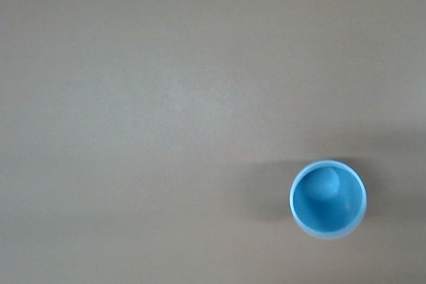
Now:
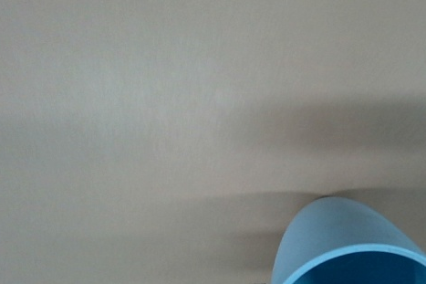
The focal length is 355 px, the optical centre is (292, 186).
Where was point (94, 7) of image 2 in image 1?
[209, 74]
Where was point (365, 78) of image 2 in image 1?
[339, 106]
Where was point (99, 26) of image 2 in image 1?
[211, 83]
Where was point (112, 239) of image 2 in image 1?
[211, 189]
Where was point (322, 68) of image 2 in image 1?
[318, 102]
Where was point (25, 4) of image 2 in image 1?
[178, 74]
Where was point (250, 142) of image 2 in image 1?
[283, 138]
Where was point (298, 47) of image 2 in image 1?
[306, 91]
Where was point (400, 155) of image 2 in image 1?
[358, 144]
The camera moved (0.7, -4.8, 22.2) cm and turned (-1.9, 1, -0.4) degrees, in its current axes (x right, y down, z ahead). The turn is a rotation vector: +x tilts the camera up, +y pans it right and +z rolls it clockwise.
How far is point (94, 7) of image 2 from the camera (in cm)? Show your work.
In image 1: (209, 74)
Lens distortion: small
Without the rotation = (209, 74) rotated by (1.9, -1, 0.4) degrees = (202, 60)
Parallax in x = 202 - 94 = 108 px
Pixels from centre = 202 - 292 = -90 px
Depth = (focal length * move right - pixels from centre * move ahead) / parallax = (355 * 0.7 - (-90) * 22.2) / 108 = (248.5 - (-1998)) / 108 = 2246.5 / 108 = 20.8 cm
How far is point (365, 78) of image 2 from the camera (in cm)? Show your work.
In image 1: (339, 106)
Lens distortion: small
Without the rotation = (339, 106) rotated by (1.9, -1, 0.4) degrees = (334, 94)
Parallax in x = 334 - 365 = -31 px
Pixels from centre = 334 - 292 = 42 px
Depth = (focal length * move right - pixels from centre * move ahead) / parallax = (355 * 0.7 - 42 * 22.2) / (-31) = (248.5 - 932.4) / (-31) = -683.9 / (-31) = 22.1 cm
